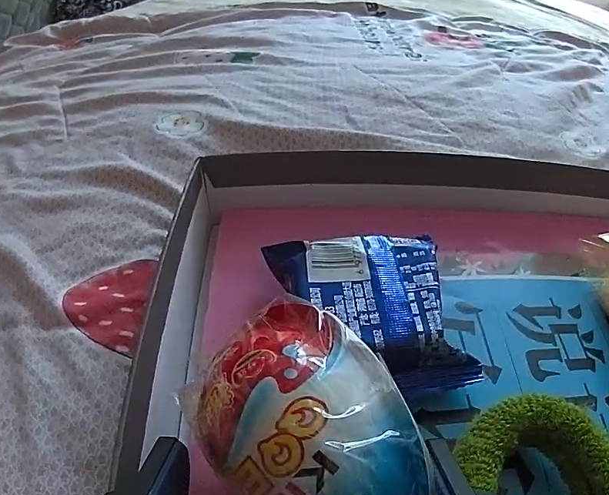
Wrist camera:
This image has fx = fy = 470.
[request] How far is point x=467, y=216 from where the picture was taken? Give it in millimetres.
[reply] 230
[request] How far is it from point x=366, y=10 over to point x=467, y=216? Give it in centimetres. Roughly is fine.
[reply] 46
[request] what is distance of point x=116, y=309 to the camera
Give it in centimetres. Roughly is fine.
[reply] 19
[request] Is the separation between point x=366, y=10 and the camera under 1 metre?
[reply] Yes.
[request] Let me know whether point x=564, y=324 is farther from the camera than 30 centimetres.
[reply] No.
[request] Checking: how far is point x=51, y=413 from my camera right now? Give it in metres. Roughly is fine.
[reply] 0.15
